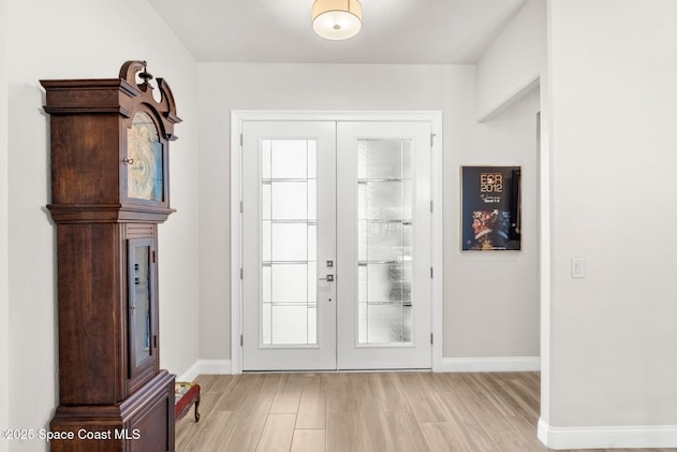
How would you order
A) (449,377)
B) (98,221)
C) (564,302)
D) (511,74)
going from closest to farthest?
1. (98,221)
2. (564,302)
3. (511,74)
4. (449,377)

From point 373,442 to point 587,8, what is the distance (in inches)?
115

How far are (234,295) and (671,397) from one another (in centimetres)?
324

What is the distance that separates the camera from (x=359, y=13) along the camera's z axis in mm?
2311

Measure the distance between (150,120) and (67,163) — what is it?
422mm

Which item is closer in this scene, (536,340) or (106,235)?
(106,235)

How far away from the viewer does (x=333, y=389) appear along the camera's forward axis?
333cm

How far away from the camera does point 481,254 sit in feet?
12.4

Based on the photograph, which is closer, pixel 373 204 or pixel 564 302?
pixel 564 302

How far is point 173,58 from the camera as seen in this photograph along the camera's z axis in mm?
3155

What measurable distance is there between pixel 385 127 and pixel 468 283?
164cm

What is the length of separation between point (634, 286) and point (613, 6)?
66.0 inches

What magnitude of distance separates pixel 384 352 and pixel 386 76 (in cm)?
255

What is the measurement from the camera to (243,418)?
284cm

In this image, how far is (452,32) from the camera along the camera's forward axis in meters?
3.16

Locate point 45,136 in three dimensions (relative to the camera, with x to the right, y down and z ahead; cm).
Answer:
(-117, -36, 163)

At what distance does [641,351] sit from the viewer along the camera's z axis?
8.04ft

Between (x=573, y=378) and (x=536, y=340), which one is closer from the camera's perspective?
(x=573, y=378)

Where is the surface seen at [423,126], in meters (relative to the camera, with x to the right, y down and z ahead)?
(0.78, -0.92, 3.76)

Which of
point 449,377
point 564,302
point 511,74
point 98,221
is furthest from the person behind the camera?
point 449,377

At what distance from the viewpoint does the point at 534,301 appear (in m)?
3.77

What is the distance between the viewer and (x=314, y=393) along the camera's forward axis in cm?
325

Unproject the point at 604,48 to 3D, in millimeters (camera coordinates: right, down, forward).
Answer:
(1589, -1057, 2424)
